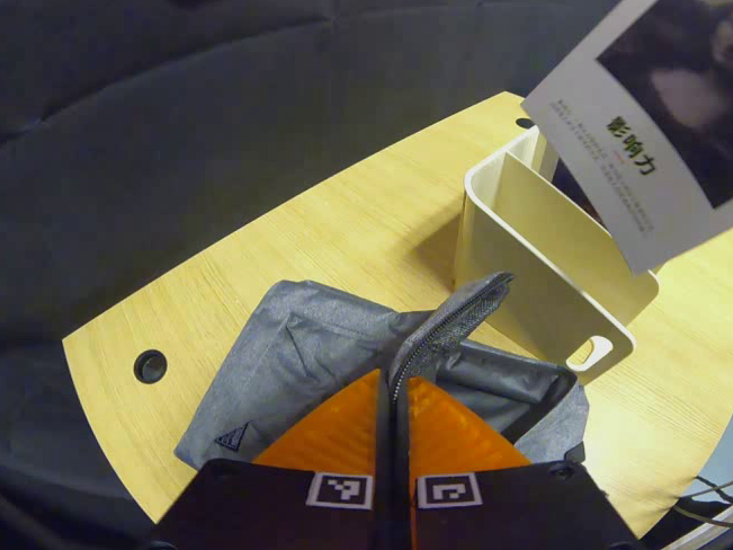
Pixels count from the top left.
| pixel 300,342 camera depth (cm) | 39.8 |
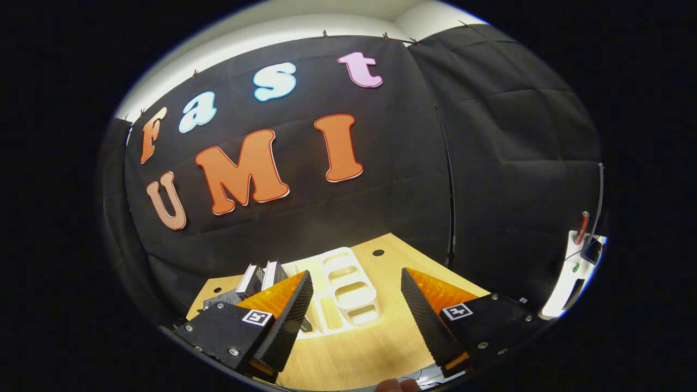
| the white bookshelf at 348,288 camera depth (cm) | 41.9 |
